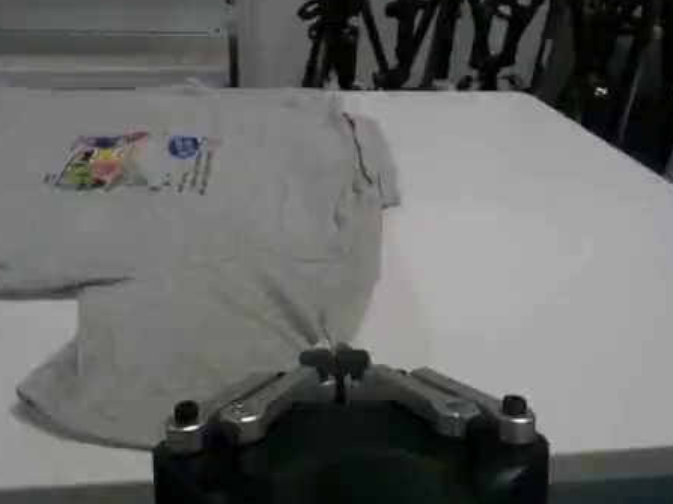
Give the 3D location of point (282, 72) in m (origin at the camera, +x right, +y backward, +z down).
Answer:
(-0.161, -1.460, -0.526)

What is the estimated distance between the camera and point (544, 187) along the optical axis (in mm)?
482

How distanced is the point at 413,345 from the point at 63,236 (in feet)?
0.89

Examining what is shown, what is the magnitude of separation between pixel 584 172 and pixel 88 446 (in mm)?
501

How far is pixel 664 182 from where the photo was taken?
1.658 feet

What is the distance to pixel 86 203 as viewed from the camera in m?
0.41

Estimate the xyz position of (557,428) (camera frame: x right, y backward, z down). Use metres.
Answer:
(0.109, -0.249, 0.087)

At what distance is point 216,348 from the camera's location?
0.912 feet

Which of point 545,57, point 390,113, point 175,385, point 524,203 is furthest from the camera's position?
point 545,57

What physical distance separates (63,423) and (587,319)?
30.6 cm

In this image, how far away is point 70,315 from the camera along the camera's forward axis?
0.30 m

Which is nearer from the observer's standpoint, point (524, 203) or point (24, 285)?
point (24, 285)

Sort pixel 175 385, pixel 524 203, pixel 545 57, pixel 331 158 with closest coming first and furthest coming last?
pixel 175 385 → pixel 524 203 → pixel 331 158 → pixel 545 57

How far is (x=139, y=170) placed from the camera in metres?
0.47

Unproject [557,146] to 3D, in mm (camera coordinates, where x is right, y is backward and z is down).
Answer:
(252, -574, -120)

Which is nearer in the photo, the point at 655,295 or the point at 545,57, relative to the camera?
the point at 655,295

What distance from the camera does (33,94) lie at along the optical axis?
65.4 cm

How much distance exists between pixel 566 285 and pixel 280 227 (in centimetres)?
21.3

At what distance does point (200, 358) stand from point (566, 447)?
0.19 meters

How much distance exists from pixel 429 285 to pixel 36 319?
24.9 centimetres

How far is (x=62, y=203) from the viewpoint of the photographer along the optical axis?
412 millimetres

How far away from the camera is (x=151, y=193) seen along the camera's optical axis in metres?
0.43

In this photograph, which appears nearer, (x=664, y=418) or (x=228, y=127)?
(x=664, y=418)
